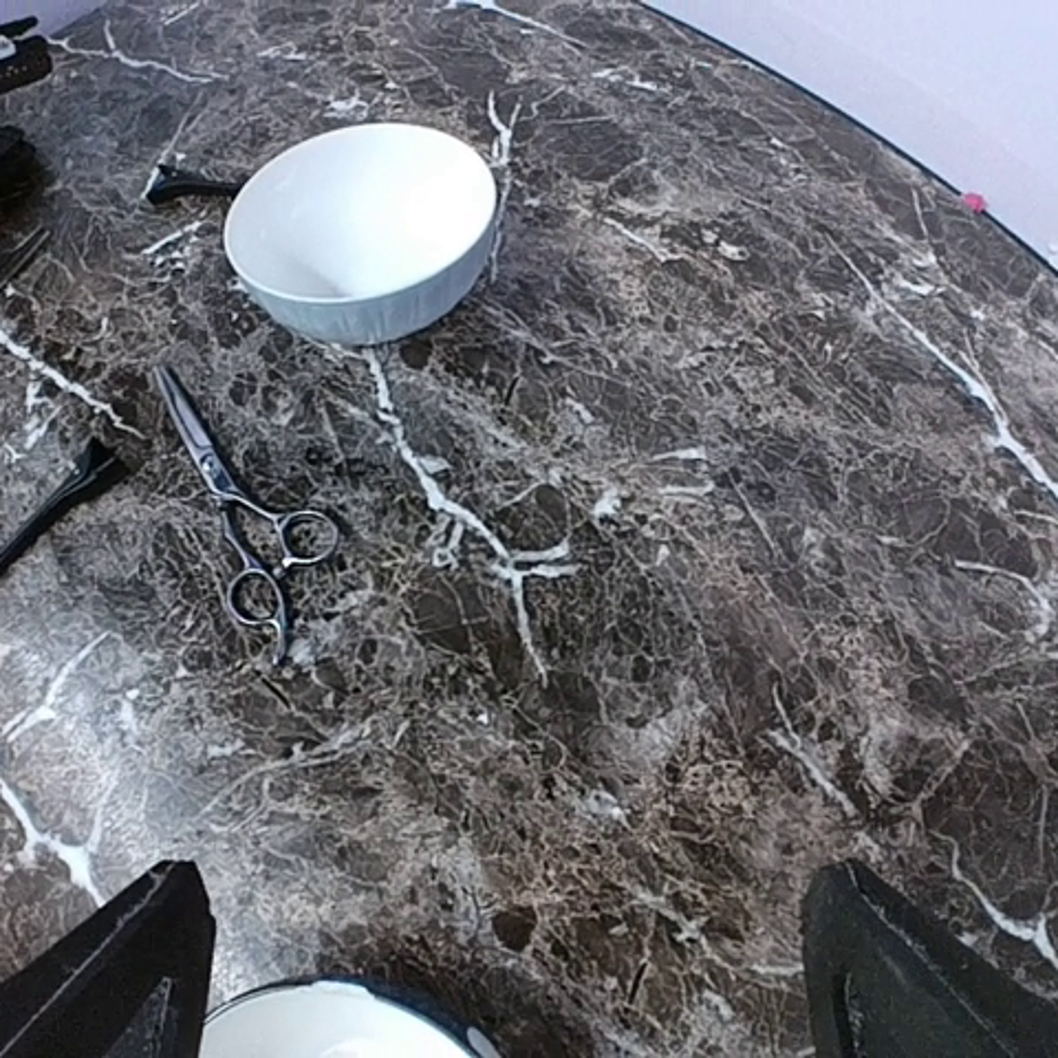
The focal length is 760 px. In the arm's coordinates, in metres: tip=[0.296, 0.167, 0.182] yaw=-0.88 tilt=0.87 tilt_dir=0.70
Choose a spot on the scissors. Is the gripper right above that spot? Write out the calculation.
Scissors: pixel (228, 494)
Where the gripper would land: (517, 874)
Offset right in the picture ≈ -0.125 m
Offset up in the picture ≈ 0.152 m
Picture right, in the arm's axes = (cos(yaw), sin(yaw)) = (cos(-0.88), sin(-0.88)) = (0.637, -0.771)
Picture up, in the arm's axes = (-sin(yaw), cos(yaw)) = (0.771, 0.637)
Move = offset right × picture right + offset up × picture up = -0.125 × (0.637, -0.771) + 0.152 × (0.771, 0.637) = (0.038, 0.193) m
Target = tip + move = (0.296, 0.167) + (0.038, 0.193) = (0.334, 0.360) m
Length of the move = √(0.038² + 0.193²) = 0.197 m
Lined up (within 0.02 m)? 0.197 ≥ 0.02, so no
